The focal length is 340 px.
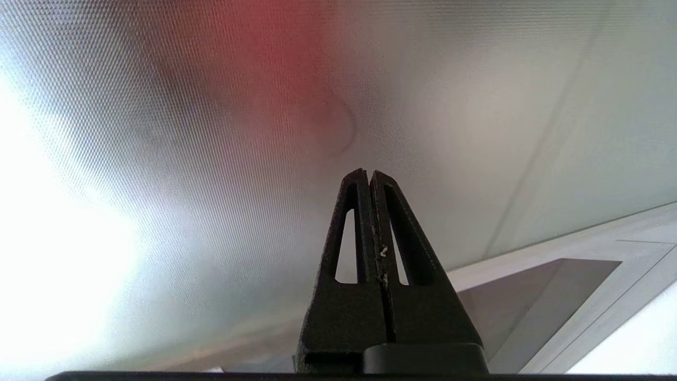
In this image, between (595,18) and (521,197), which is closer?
(595,18)

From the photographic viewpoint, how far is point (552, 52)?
0.240 m

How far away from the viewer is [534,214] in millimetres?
339

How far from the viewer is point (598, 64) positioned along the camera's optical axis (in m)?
0.245

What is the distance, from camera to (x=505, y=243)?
0.363 meters

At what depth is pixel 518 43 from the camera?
0.234 m

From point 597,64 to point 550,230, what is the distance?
0.176 m

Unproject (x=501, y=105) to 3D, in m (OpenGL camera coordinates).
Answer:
(0.125, 0.067, -0.261)

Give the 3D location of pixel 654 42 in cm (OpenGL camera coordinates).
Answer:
(21.8, 10.4, -23.5)

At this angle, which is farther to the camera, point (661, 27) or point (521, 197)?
point (521, 197)

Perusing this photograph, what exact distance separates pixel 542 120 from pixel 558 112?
1.2cm

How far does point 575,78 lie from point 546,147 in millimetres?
61

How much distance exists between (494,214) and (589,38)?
163 mm

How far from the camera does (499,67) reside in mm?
242

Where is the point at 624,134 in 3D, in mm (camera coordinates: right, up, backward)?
(237, 49, -280)

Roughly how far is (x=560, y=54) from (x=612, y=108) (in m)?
0.070

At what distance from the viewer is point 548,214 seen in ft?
1.119

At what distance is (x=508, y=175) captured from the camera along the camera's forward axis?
304 millimetres

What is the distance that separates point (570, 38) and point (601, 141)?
0.103m

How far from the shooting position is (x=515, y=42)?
0.766 ft
